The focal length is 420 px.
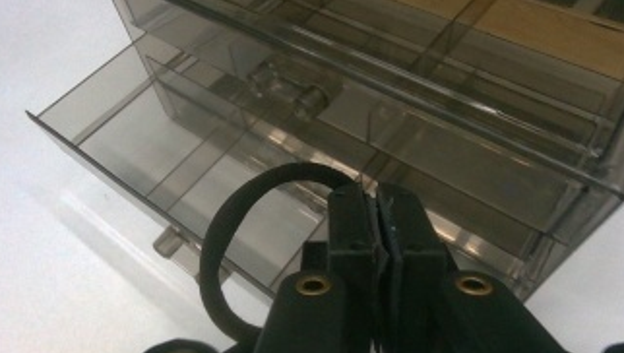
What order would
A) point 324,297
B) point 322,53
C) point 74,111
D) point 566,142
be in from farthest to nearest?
point 74,111
point 322,53
point 566,142
point 324,297

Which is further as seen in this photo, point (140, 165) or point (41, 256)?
point (140, 165)

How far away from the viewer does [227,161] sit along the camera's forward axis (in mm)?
265

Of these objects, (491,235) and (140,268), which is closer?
(491,235)

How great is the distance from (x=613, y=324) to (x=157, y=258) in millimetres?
229

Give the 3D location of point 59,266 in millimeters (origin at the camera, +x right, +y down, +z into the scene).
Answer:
(-136, 49, 229)

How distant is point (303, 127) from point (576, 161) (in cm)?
11.0

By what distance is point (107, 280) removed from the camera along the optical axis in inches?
8.75

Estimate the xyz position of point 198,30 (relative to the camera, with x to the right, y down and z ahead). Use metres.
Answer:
(-0.050, -0.065, 0.193)

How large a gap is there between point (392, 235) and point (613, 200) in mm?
73

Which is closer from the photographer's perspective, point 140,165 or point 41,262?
point 41,262

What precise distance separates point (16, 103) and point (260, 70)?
23.2 cm

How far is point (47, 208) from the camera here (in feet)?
0.830

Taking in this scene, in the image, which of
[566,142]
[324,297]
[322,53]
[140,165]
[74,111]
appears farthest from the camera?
[140,165]

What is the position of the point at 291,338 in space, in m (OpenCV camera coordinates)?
(-0.003, 0.024, 0.060)

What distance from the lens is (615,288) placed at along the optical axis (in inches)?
7.81

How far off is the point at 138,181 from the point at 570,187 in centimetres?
22.9

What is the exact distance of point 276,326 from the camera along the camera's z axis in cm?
6.3

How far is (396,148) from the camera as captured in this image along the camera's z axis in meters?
0.160

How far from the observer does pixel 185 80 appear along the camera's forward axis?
0.769 ft

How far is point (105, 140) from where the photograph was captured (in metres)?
0.283

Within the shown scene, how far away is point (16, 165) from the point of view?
10.83 inches

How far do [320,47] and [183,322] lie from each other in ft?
0.475
